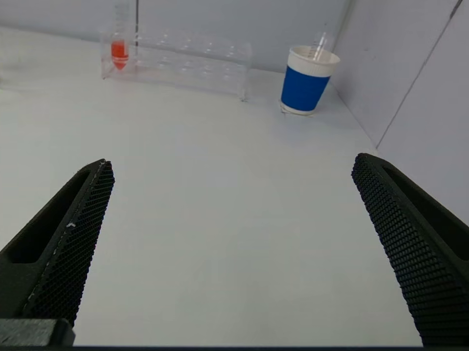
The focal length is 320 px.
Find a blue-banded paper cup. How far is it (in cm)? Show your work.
Pixel: (311, 67)
Edges: (303, 114), (315, 50)
Apparent size = √((315 − 303)² + (114 − 50)²) = 65 px
Actual size ≈ 10.0 cm
Depth = focal length × actual size ÷ apparent size = 320 × 10.0 ÷ 65 = 49.2 cm
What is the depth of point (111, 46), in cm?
49.6
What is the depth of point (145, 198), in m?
0.310
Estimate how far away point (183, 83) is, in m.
0.521
